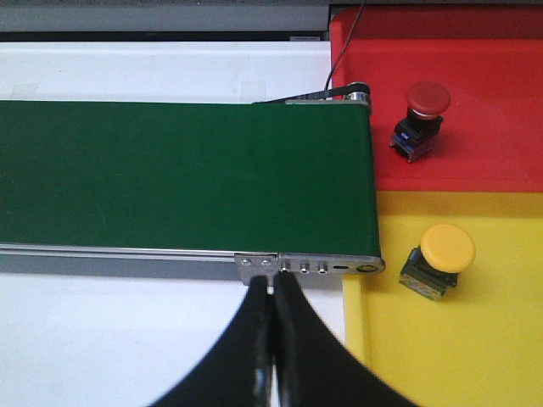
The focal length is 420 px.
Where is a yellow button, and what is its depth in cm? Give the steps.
Position in the image: (447, 248)
Edges: (421, 248), (474, 248)
Apparent size = 474 − 421 = 53 px
Physical size ≈ 3.7 cm
Depth = focal length × physical size ÷ apparent size = 420 × 3.7 ÷ 53 = 29.3 cm
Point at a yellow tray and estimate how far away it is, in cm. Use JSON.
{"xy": [467, 348], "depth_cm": 33.8}
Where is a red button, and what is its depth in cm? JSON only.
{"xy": [428, 97], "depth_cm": 37.1}
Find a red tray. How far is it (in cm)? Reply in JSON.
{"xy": [481, 51], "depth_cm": 50.4}
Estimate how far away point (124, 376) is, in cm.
34.5
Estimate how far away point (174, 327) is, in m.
0.36
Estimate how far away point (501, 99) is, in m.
0.47
